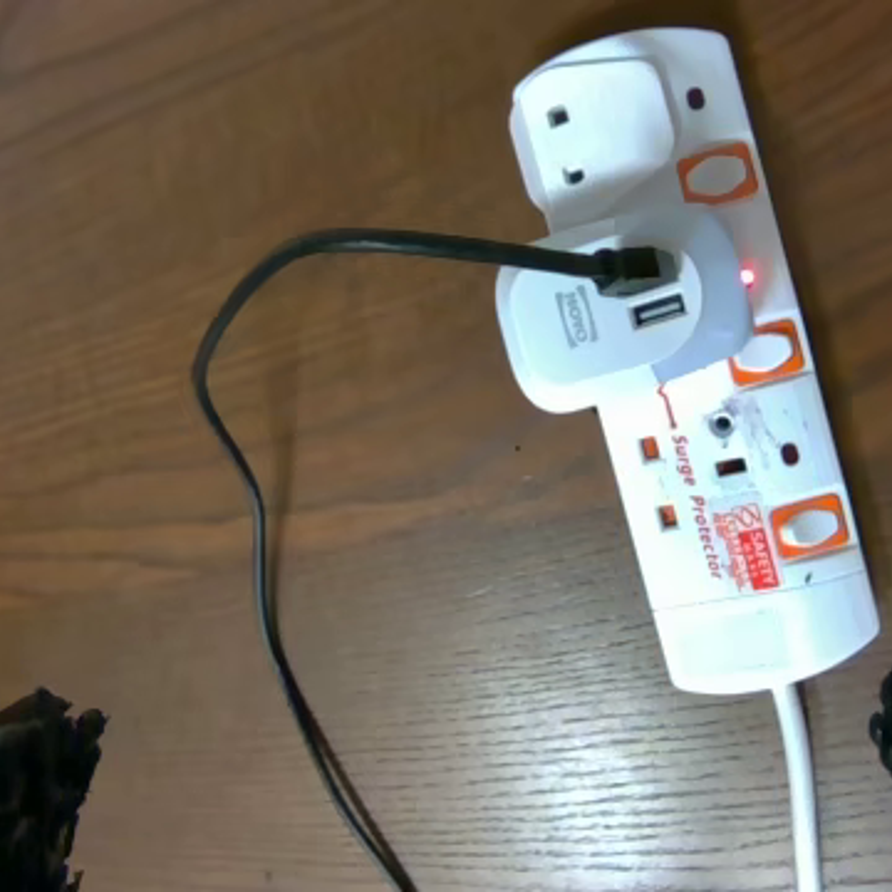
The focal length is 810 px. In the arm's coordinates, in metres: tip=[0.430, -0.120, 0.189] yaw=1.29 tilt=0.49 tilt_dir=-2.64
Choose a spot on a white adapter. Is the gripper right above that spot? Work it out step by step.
White adapter: pixel (685, 358)
Going straight down, the gripper lands at: (643, 507)
Offset right in the picture ≈ 0.015 m
Offset up in the picture ≈ 0.047 m
Picture right, in the arm's axes = (cos(yaw), sin(yaw)) = (cos(1.29), sin(1.29)) = (0.277, 0.961)
Picture up, in the arm's axes = (-sin(yaw), cos(yaw)) = (-0.961, 0.277)
Move = offset right × picture right + offset up × picture up = 0.015 × (0.277, 0.961) + 0.047 × (-0.961, 0.277) = (-0.041, 0.027) m
Target = tip + move = (0.430, -0.120) + (-0.041, 0.027) = (0.389, -0.093) m
Distance to move = √((-0.041)² + 0.027²) = 0.049 m
Lined up (within 0.02 m)? 0.049 ≥ 0.02, so no
